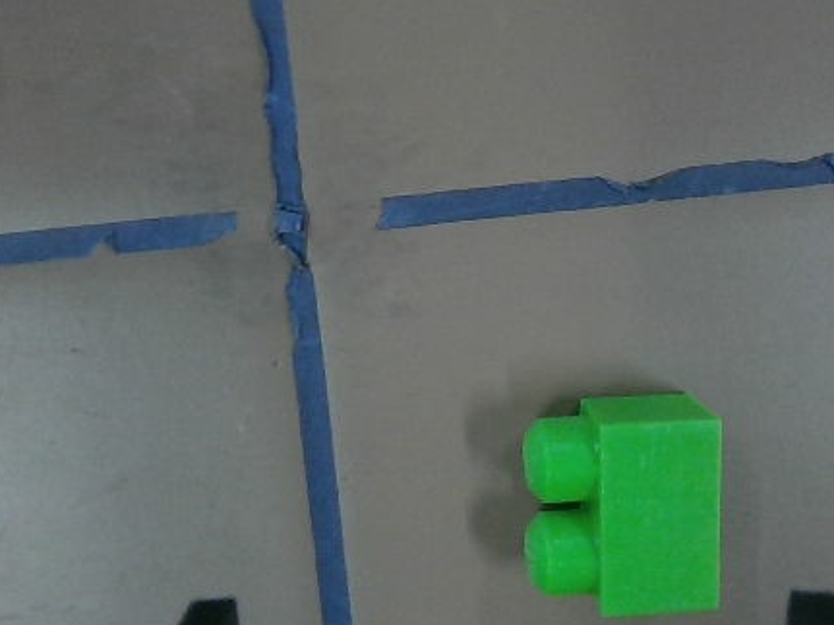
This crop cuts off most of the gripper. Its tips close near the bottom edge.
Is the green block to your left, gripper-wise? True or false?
False
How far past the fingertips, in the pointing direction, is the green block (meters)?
0.106 m
